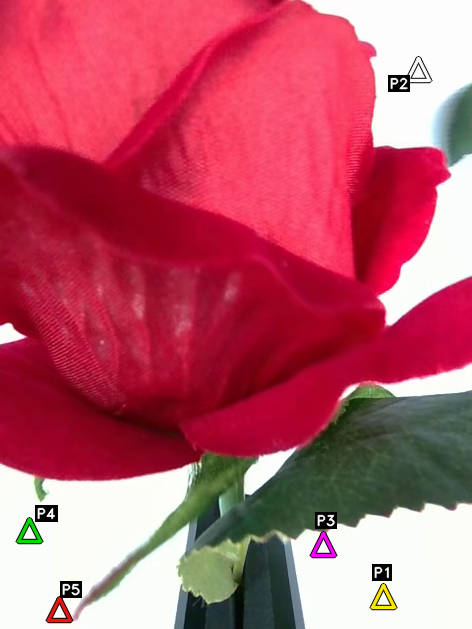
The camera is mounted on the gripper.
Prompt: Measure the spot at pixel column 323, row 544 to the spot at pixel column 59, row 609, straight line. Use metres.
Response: 0.174 metres.

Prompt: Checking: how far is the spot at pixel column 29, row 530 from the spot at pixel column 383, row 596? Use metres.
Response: 0.222 metres.

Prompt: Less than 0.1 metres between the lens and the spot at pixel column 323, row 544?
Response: No.

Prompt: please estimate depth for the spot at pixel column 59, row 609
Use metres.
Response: 0.245 metres.

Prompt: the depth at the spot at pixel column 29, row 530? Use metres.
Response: 0.250 metres.

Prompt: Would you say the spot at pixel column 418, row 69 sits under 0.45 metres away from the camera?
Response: Yes.

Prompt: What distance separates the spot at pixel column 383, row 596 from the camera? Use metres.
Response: 0.219 metres.

